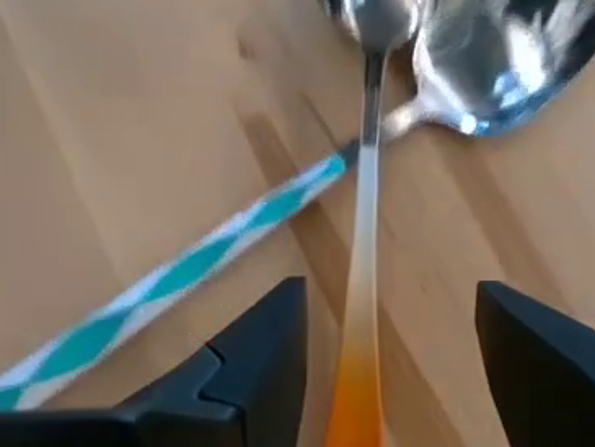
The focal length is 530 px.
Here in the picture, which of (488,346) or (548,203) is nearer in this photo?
(488,346)

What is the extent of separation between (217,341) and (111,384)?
0.231 ft

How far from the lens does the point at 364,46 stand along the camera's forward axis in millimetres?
134

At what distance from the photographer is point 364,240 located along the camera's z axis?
5.26 inches

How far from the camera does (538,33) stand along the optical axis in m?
0.124

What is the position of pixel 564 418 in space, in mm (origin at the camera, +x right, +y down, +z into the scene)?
(36, 26, 68)

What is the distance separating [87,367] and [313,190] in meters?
0.070

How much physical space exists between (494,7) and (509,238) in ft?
0.193

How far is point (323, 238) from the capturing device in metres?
0.134

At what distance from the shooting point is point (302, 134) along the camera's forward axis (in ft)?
0.450

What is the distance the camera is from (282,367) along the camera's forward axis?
0.079 m

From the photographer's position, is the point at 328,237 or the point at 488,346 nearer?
the point at 488,346

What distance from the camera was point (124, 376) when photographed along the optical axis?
134 millimetres

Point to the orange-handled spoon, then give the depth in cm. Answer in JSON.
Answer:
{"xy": [365, 160], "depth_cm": 13.5}

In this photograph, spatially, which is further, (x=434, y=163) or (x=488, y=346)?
(x=434, y=163)

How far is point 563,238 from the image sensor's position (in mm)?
131

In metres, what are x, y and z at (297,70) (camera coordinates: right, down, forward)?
(0.000, -0.040, 0.139)

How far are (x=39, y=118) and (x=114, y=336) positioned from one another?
5.9 cm
